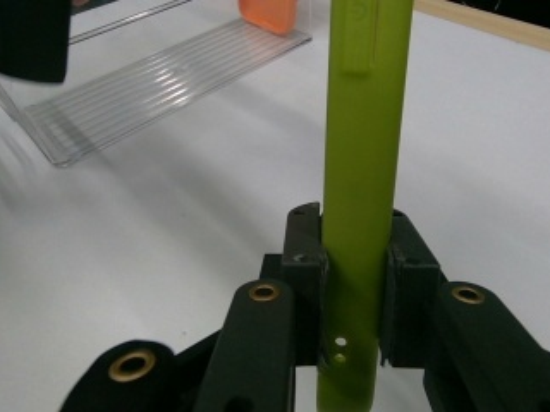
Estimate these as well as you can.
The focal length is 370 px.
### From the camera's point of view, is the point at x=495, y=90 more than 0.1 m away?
yep

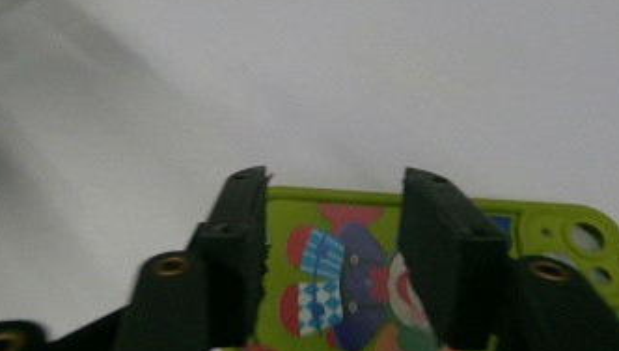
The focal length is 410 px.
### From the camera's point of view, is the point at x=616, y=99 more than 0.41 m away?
nope

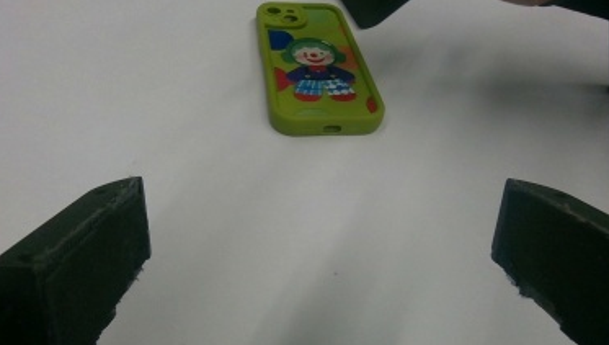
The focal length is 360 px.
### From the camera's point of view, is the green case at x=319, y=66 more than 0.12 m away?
yep

